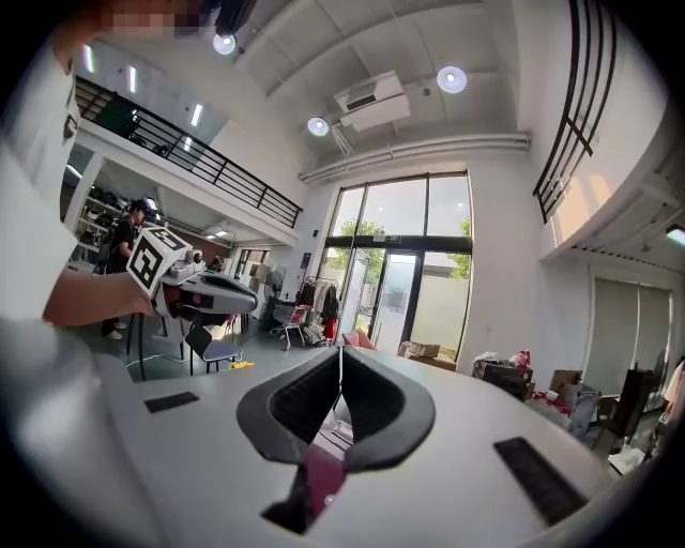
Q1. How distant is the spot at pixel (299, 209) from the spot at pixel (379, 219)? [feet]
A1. 8.9 feet

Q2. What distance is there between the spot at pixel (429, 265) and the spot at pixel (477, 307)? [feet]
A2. 3.8 feet

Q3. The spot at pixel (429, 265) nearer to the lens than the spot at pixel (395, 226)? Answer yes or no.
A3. Yes

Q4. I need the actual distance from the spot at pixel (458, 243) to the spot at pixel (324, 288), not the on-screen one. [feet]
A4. 9.4 feet

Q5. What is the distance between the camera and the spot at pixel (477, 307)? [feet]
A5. 6.9 feet

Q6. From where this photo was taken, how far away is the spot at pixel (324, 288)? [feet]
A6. 11.4 feet

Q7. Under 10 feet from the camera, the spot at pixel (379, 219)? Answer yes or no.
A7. No

